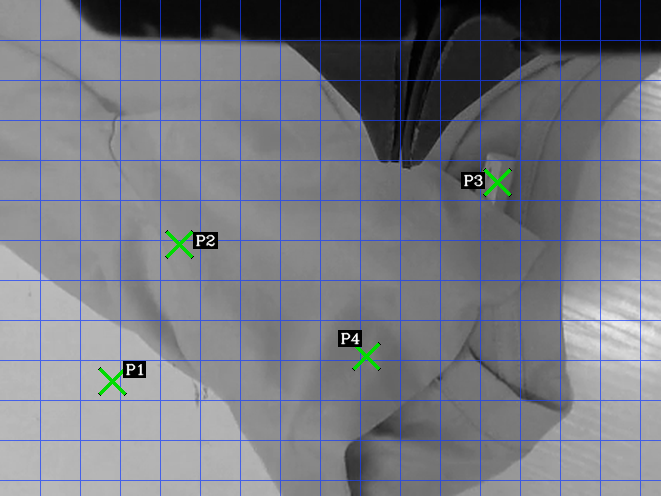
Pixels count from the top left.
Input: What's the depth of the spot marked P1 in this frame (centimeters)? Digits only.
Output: 32.1
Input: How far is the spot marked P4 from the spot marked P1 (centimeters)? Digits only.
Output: 16.1
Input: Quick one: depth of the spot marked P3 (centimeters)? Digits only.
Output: 23.7
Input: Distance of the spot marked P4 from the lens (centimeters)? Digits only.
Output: 23.1
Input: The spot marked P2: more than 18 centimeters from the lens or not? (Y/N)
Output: Y
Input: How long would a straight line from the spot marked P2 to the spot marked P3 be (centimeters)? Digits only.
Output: 14.4
